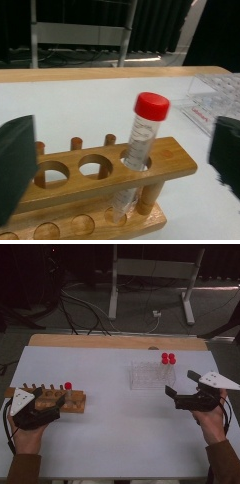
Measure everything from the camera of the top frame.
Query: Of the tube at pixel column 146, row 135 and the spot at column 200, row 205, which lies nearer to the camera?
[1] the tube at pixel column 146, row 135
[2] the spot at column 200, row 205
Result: [1]
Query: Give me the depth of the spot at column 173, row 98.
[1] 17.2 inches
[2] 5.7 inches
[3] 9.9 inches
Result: [1]
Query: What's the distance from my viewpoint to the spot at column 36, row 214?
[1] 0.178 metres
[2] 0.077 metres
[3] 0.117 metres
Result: [1]
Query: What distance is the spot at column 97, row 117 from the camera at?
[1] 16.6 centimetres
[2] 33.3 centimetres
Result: [2]
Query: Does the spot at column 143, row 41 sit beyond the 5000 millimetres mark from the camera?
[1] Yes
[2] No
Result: [2]
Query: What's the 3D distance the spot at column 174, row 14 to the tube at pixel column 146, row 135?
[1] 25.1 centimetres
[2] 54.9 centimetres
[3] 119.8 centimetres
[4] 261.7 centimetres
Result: [4]
